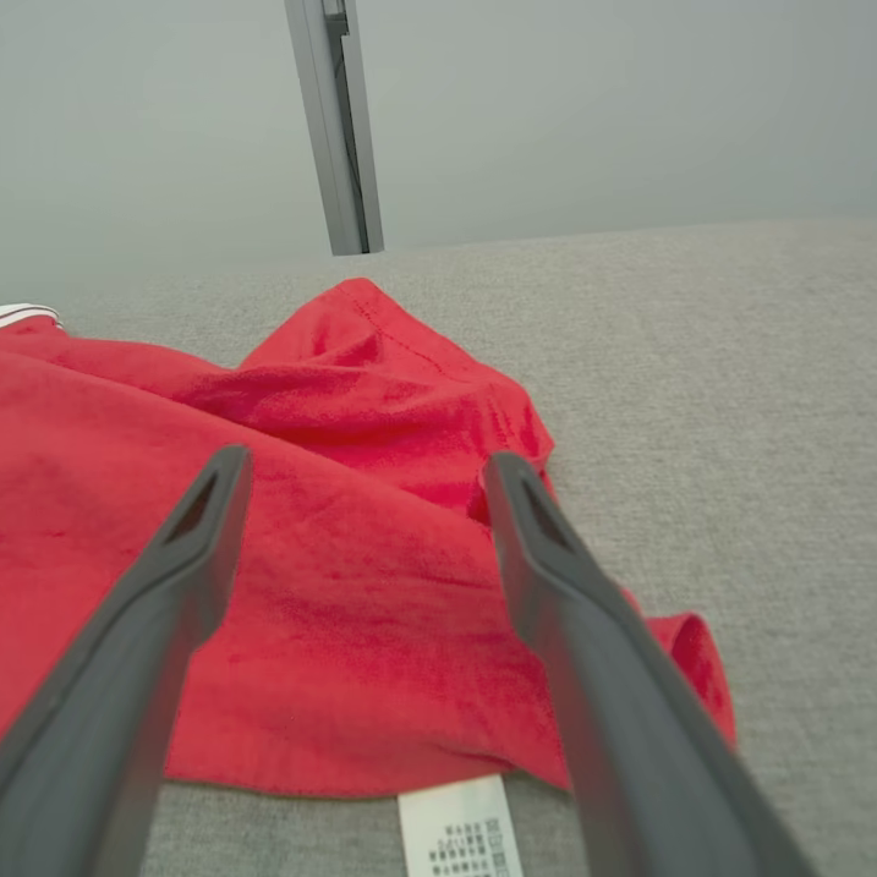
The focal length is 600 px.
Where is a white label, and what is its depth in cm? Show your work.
Position in the image: (461, 831)
Endpoints: (403, 848), (512, 826)
Span in pixels = sqrt((512 - 403)**2 + (848 - 826)**2) = 111 px
Actual span ~ 2.5 cm
Depth = focal length * actual span / span in pixels = 600 * 2.5 / 111 = 13.5 cm
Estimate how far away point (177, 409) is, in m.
0.21
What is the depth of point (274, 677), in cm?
15.5
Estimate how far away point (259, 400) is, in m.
0.21
